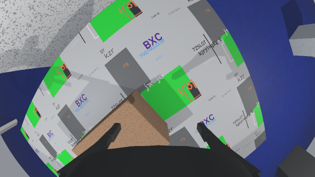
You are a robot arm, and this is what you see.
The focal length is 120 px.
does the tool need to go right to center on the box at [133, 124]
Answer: No.
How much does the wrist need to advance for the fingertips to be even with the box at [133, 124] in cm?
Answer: 3.5
